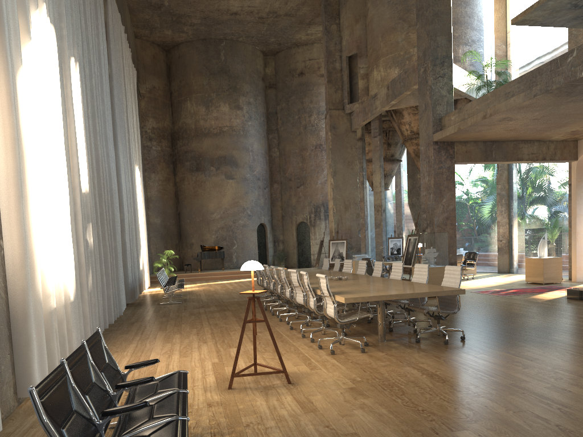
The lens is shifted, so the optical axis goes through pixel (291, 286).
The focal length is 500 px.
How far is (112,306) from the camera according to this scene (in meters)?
9.55

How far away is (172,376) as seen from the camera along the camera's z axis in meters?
4.05

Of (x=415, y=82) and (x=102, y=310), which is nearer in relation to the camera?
(x=102, y=310)

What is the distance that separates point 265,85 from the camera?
2680 cm

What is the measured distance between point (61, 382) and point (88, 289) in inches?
204

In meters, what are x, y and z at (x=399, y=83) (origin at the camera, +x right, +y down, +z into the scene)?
(3.23, -6.07, 14.97)

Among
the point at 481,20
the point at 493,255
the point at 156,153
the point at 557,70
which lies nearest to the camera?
the point at 557,70

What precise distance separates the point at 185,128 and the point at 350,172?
1006 cm

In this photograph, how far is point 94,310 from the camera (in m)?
8.12

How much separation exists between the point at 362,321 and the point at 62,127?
5.58 meters

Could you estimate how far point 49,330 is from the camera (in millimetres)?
5398

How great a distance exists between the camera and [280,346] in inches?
278

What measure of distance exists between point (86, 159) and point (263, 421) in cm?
587

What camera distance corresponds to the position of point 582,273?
549 inches

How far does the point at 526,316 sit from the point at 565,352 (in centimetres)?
279

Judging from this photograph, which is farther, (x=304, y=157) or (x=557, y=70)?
(x=304, y=157)

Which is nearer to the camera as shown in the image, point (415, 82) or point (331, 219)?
point (415, 82)

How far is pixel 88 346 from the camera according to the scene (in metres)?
3.53

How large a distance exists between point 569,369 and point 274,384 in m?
3.05

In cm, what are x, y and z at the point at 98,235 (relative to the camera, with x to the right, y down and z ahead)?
(-341, -90, 881)

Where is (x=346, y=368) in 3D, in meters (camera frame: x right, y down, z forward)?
(0.62, 0.93, 5.67)

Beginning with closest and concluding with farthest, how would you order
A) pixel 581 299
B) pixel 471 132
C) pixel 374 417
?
pixel 374 417 → pixel 581 299 → pixel 471 132

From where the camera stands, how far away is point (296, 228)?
26.9m
